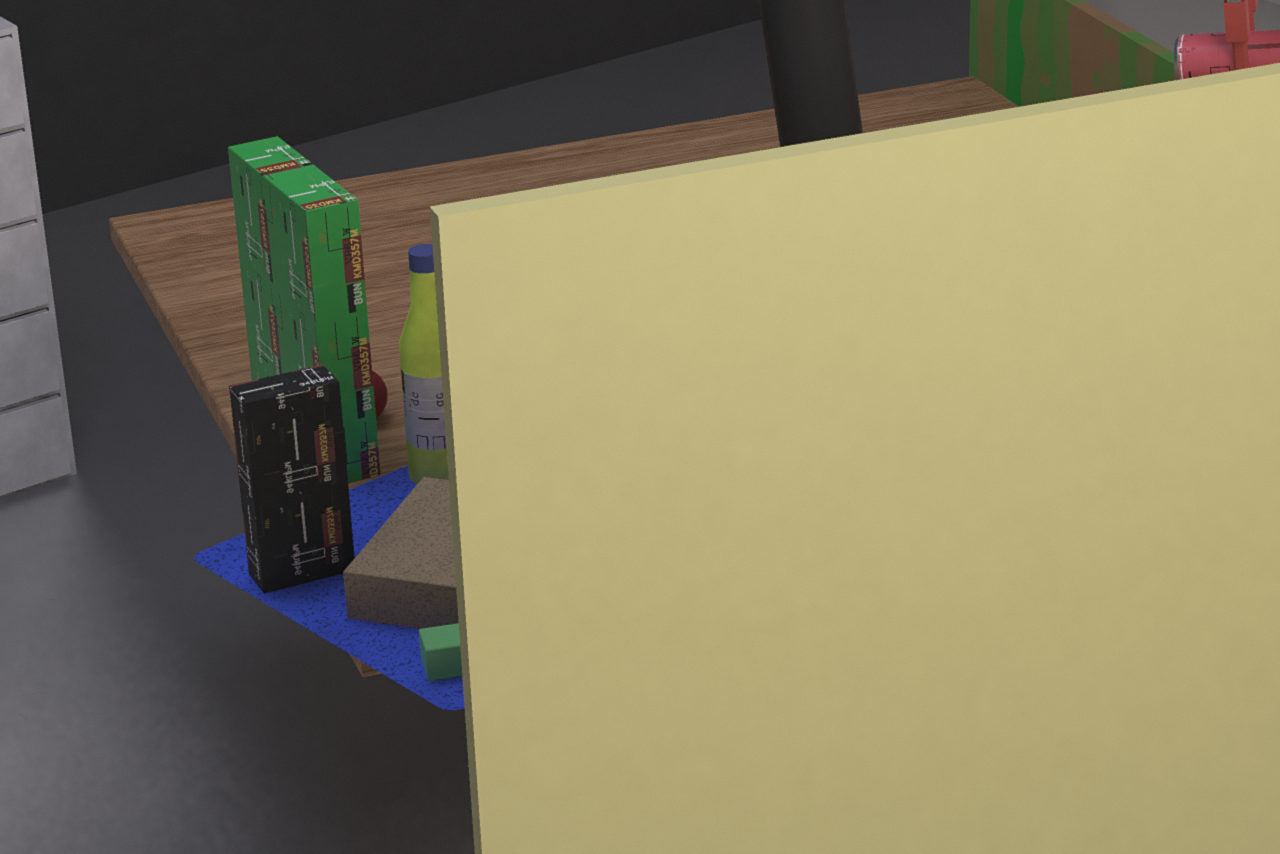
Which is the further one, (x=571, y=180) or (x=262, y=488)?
(x=571, y=180)

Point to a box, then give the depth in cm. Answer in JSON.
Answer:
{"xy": [293, 477], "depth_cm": 255.1}

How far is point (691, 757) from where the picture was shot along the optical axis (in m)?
2.195

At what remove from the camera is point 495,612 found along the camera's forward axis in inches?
81.87

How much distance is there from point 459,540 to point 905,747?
433 millimetres

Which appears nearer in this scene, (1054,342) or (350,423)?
(1054,342)

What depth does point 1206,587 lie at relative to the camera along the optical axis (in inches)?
90.92

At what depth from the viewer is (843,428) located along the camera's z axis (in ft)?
6.963

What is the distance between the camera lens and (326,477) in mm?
2566

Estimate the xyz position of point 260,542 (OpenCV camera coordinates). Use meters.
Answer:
(-0.334, 0.102, 2.562)

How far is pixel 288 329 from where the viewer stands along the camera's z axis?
9.065 ft

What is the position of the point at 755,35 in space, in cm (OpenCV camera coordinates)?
(24.1, -81.8, 608.3)

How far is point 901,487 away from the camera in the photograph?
85.14 inches

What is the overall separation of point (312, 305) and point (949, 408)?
76.1cm

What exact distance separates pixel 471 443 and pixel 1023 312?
427 mm

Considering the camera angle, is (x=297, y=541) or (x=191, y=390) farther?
(x=191, y=390)

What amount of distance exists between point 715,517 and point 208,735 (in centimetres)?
172.5

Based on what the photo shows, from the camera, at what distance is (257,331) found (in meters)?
2.849
